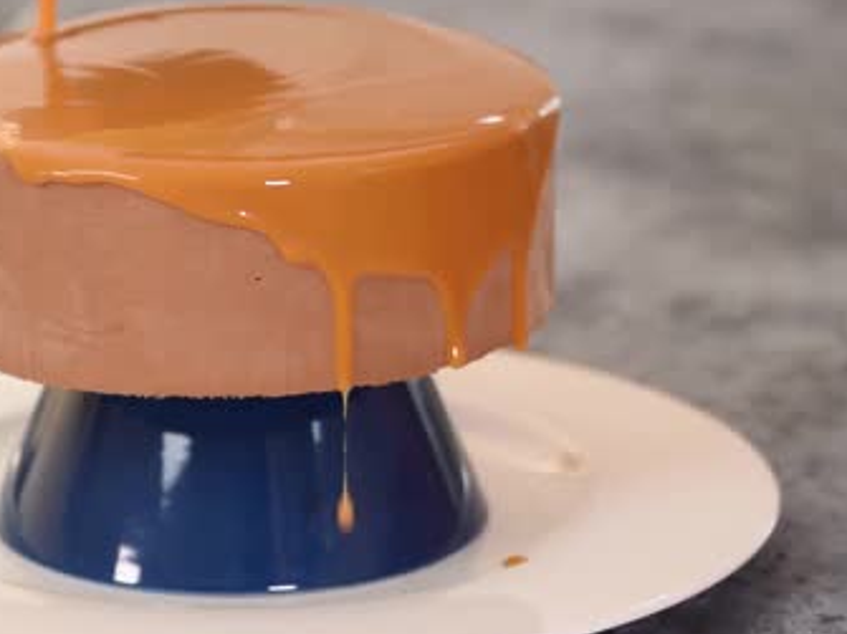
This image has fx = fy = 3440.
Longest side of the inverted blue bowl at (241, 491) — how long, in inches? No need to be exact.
about 5 inches
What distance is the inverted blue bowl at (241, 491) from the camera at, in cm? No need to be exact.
about 94 centimetres
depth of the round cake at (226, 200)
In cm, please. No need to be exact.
about 88 centimetres
